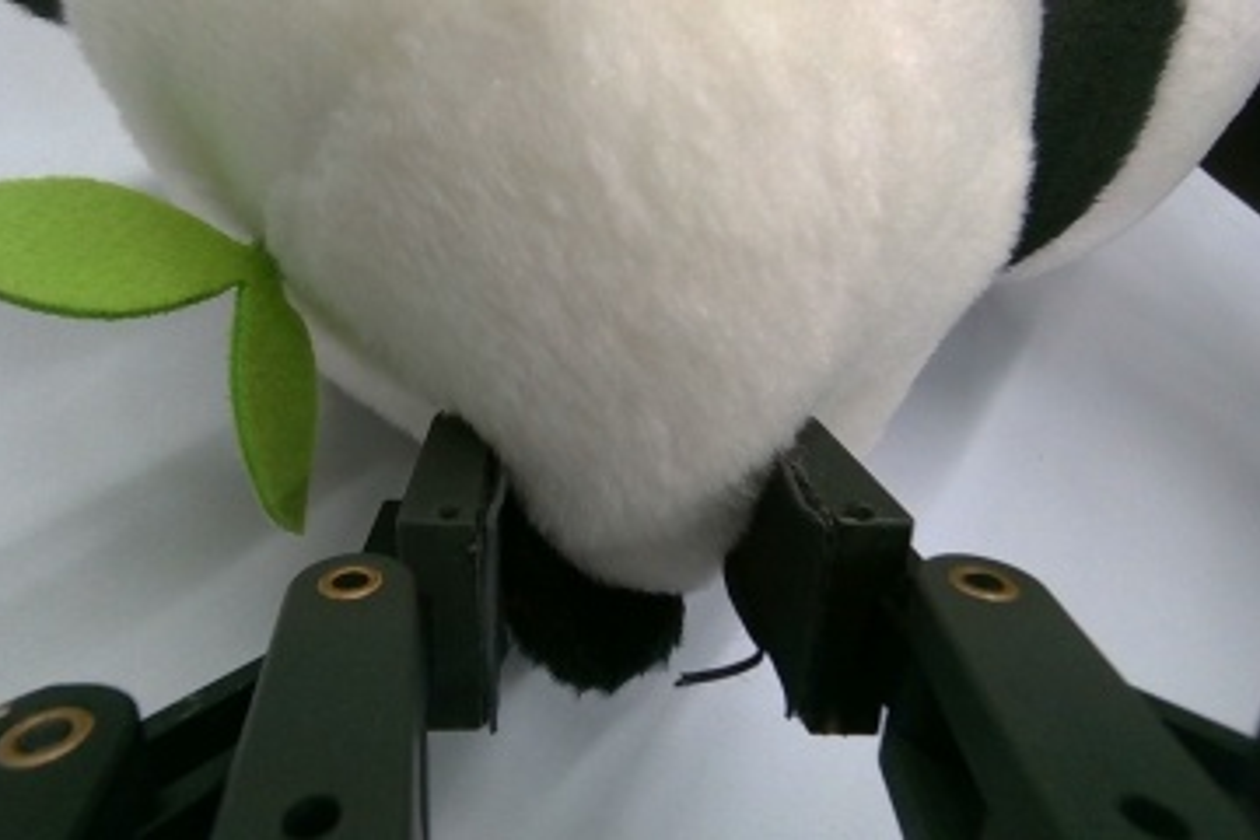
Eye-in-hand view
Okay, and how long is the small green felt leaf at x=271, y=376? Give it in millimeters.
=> roughly 35 millimeters
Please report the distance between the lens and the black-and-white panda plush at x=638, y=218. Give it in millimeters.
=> roughly 77 millimeters
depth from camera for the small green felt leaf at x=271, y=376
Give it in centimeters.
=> roughly 9.7 centimeters
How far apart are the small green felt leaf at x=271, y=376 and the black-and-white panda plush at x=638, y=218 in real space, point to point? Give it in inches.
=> roughly 2.0 inches
